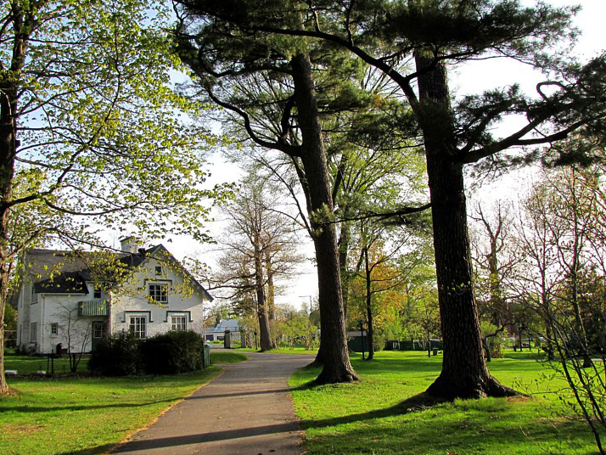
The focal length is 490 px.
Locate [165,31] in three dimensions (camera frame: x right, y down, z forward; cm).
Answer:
(-332, -470, 1166)

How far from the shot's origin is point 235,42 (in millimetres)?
10717

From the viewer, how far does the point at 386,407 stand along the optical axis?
8.95 meters

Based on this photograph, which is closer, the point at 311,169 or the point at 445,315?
the point at 445,315

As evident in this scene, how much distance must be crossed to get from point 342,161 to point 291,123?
6114 mm

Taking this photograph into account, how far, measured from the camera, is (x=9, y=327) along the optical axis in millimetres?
41105

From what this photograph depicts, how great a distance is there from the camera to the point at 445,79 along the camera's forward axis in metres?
9.74

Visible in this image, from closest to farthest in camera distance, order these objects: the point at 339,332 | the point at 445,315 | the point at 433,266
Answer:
the point at 445,315
the point at 339,332
the point at 433,266

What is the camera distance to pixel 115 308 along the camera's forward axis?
34011mm

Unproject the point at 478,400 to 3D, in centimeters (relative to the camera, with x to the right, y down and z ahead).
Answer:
(287, 283, 819)

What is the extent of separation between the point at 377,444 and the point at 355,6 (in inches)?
264

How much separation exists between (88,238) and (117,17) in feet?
19.0

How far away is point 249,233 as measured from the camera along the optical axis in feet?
117

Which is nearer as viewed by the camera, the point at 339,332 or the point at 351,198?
the point at 351,198

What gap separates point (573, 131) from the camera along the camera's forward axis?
25.0 feet

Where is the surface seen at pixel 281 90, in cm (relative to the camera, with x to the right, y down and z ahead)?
(-89, -563, 2009)

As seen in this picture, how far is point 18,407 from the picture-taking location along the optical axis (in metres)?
10.5

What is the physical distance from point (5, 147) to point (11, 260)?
288 cm

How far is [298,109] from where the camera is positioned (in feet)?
47.3

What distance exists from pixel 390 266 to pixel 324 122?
14.4 meters

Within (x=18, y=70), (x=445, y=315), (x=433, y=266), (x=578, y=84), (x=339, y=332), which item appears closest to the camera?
(x=578, y=84)

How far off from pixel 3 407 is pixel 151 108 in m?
7.44

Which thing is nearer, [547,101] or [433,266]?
[547,101]
